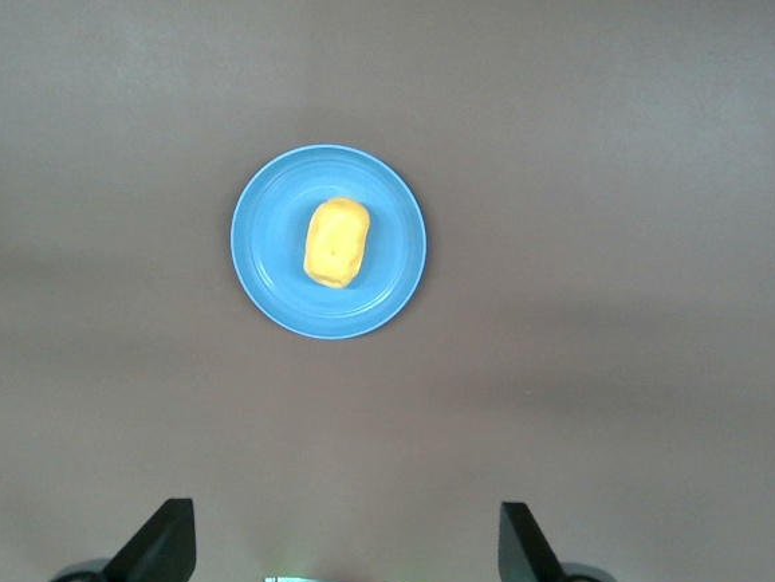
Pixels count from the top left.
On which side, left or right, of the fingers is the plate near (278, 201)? left
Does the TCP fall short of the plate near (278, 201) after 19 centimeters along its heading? yes
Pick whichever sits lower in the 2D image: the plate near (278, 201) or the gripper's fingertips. the gripper's fingertips
